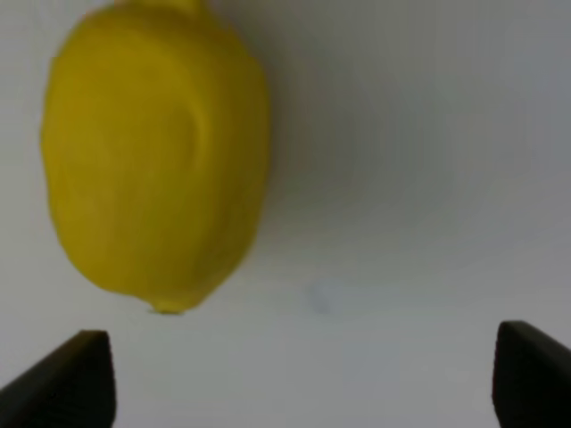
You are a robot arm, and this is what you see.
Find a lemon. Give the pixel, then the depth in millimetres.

(156, 161), 131mm

